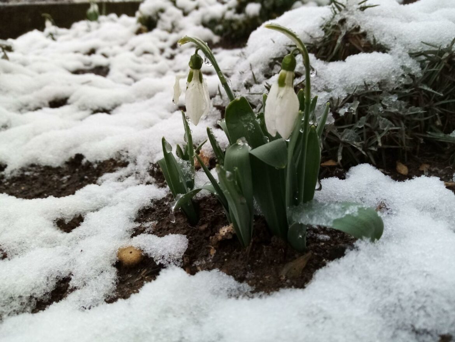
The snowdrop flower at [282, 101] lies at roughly 0.189 metres from the camera.
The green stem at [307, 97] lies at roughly 0.201 metres from the camera.
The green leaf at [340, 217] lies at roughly 0.210 metres from the camera.
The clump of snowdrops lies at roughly 0.208 metres from the camera.
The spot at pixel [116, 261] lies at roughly 0.264 metres from the camera.
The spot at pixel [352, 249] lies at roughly 0.235 metres from the camera.
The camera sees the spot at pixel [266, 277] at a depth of 0.231 metres.
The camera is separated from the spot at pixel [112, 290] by 0.248 metres.
